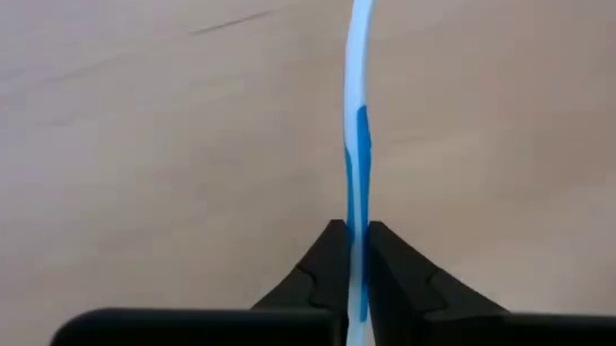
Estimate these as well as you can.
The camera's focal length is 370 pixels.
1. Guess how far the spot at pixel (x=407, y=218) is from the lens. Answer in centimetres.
That's 15.0 cm.
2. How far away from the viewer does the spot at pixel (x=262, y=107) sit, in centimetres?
Close to 13.7 cm.
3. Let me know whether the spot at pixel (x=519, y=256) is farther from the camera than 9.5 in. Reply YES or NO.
NO
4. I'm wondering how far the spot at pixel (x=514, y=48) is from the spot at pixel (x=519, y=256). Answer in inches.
roughly 3.7 in
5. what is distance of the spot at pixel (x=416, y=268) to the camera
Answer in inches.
2.9 in, roughly.
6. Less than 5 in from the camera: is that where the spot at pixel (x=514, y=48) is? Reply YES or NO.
NO
